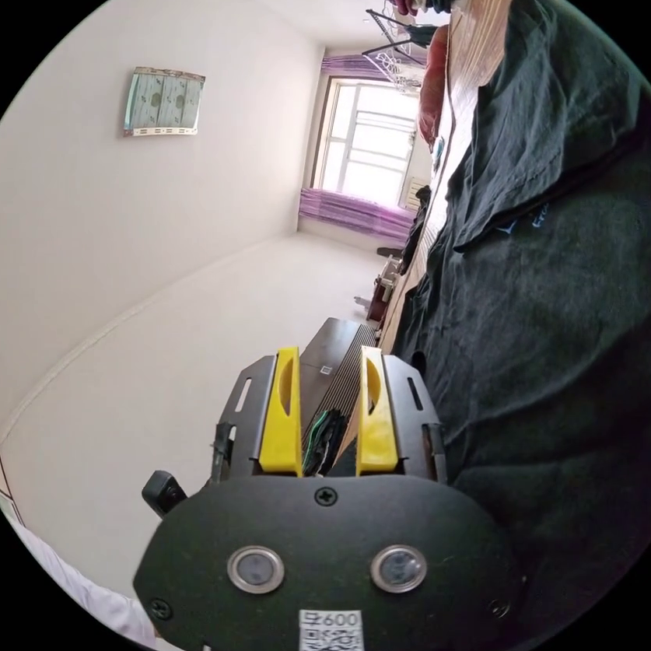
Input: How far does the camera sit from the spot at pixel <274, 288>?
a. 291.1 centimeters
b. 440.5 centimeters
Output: a
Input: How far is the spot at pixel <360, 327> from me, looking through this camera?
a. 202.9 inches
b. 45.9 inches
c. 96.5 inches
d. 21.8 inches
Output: c
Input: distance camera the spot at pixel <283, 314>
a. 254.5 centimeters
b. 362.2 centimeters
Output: a
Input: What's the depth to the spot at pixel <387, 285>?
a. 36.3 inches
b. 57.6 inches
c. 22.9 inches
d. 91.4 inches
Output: d
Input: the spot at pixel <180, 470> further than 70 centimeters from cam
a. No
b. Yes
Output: b
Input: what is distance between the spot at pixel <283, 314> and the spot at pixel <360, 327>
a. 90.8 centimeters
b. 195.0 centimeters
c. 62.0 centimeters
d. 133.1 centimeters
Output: a
